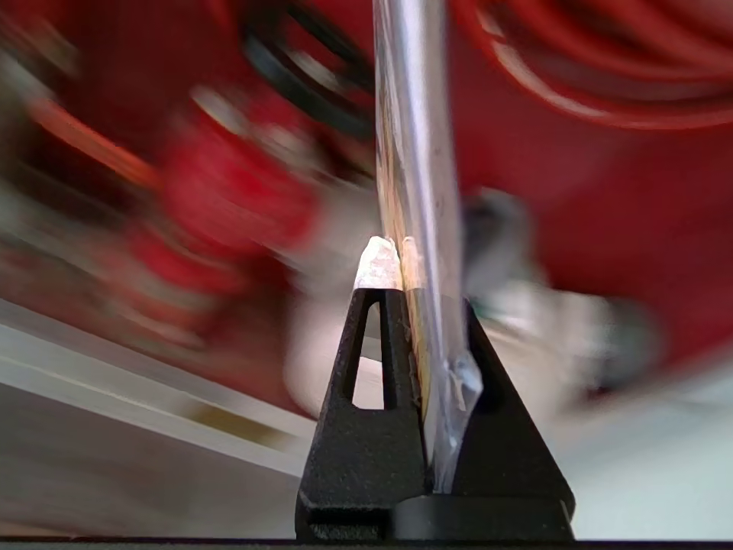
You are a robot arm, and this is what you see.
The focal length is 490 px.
(1) Along the viewing direction, how far away is the surface at (720, 87), in cm? Round it. Reply in plain English.
Solution: I'd say 33 cm.
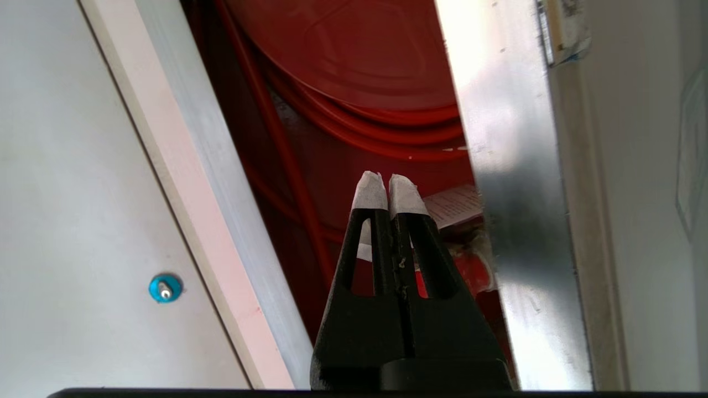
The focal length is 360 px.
(2) Along the viewing direction, how far away is the surface at (385, 28), in cm? Round it. Reply in plain English.
Solution: I'd say 37 cm.
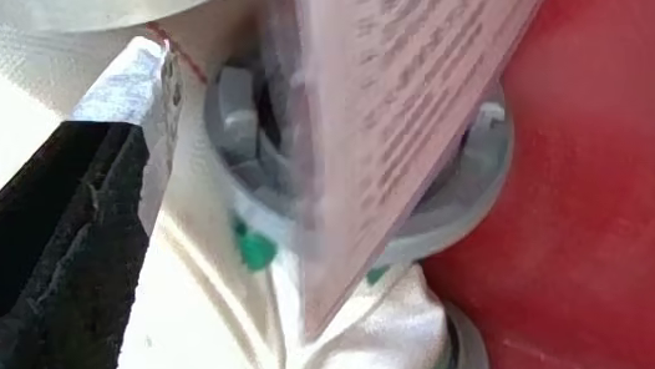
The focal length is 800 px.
(3) Along the viewing direction, how far away is the surface at (232, 348), in cm? Round it. Reply in plain English.
Solution: I'd say 35 cm.
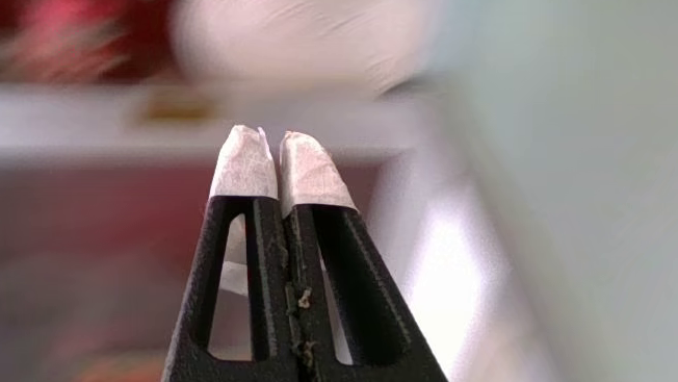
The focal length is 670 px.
(4) Along the viewing direction, how far away is the surface at (647, 55), in cm? Round it. Reply in plain English.
Solution: I'd say 53 cm.
